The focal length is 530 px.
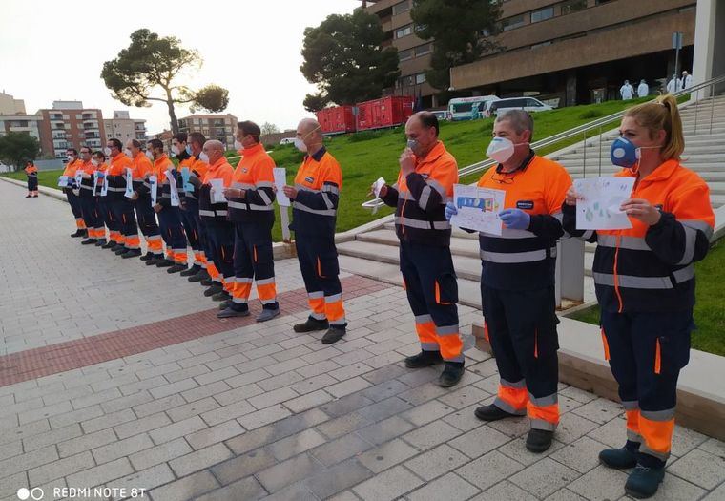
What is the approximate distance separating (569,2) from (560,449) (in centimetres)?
4856

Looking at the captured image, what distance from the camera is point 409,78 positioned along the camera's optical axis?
204ft

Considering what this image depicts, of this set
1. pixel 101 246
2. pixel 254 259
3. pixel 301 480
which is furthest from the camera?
pixel 101 246

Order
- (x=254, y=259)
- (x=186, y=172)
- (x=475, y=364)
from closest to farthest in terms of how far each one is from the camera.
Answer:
(x=475, y=364) → (x=254, y=259) → (x=186, y=172)

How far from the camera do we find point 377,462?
329 centimetres

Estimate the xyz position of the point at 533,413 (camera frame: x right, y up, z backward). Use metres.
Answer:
(1.09, -1.03, -3.37)

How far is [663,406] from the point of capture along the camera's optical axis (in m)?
2.73

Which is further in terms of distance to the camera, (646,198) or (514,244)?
(514,244)

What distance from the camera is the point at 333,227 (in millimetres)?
5395

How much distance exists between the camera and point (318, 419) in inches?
152

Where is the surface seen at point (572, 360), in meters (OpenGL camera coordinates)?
(1.59, -0.83, -4.00)

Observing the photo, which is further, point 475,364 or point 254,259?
point 254,259

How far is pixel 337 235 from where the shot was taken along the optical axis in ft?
32.8

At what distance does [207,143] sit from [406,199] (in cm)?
370

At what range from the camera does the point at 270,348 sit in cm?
533

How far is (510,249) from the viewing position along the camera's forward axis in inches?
126

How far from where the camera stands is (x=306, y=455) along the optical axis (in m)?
3.40

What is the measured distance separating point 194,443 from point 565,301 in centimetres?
363

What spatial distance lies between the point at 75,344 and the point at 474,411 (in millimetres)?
4529

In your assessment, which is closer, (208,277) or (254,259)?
(254,259)

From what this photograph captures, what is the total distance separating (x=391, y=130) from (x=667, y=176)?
33865mm

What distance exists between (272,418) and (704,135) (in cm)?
1105

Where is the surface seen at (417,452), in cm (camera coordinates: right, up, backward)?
(35, -128, -336)
